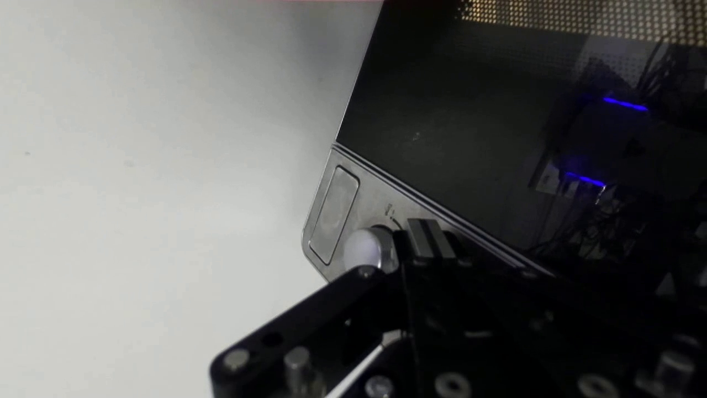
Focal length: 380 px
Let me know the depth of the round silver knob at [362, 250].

19.8 centimetres.

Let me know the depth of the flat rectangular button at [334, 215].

23.8 centimetres.

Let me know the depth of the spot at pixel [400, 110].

20.4 centimetres.

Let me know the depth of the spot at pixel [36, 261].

19.4 centimetres.

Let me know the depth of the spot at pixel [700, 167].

11.1 centimetres.

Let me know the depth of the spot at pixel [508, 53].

16.1 centimetres.

